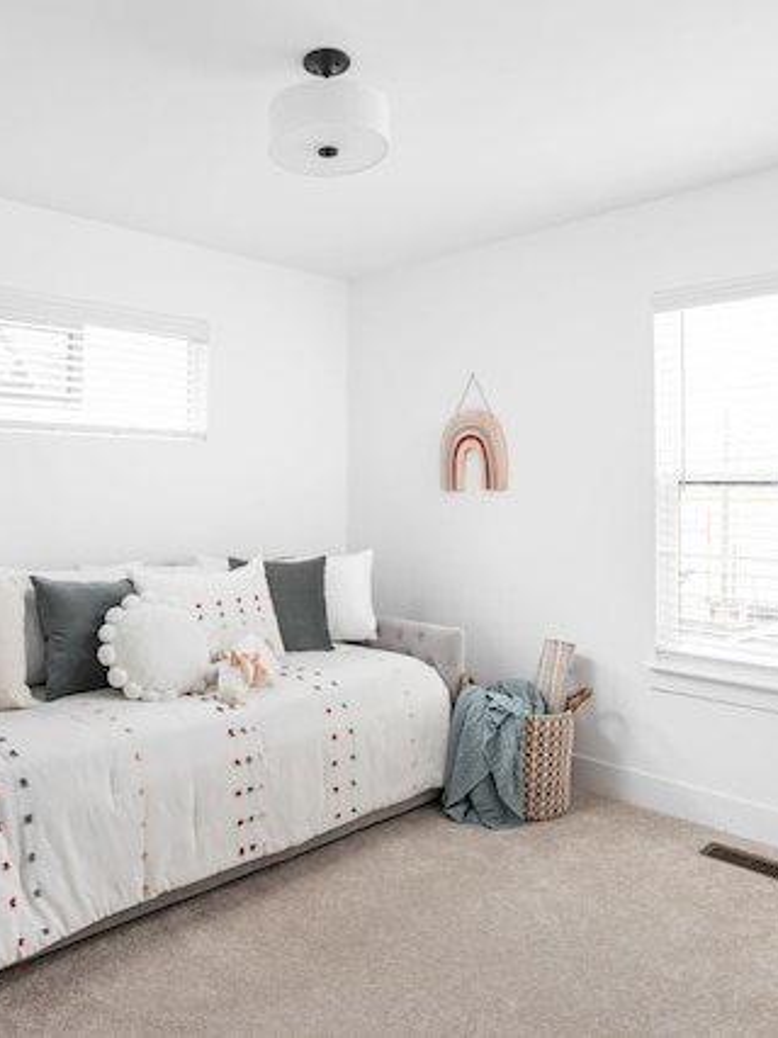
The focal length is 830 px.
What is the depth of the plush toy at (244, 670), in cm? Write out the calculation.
Edge pixels: (243, 636), (243, 703)
True span ≈ 24.5 cm
Span in the image = 703 - 636 = 67 px
Depth = focal length * true span / span in the image = 830 * 24.5 / 67 = 303.5 cm
